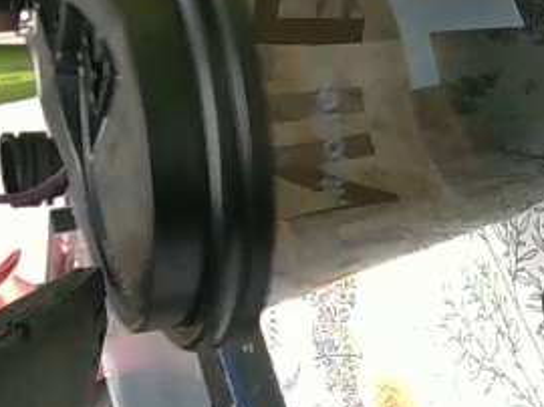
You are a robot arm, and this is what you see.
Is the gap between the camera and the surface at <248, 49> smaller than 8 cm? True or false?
false
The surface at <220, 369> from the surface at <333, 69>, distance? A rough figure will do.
approximately 37 cm
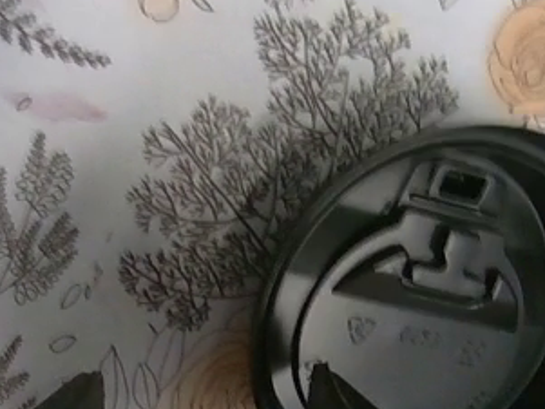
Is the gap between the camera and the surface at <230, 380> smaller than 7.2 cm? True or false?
false
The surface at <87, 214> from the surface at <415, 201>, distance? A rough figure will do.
approximately 7 cm
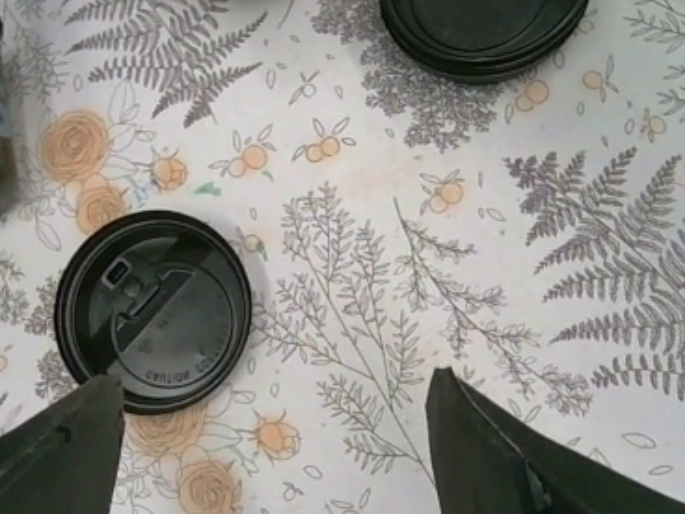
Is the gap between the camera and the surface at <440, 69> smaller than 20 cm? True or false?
false
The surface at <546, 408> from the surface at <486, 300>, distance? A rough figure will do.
approximately 5 cm
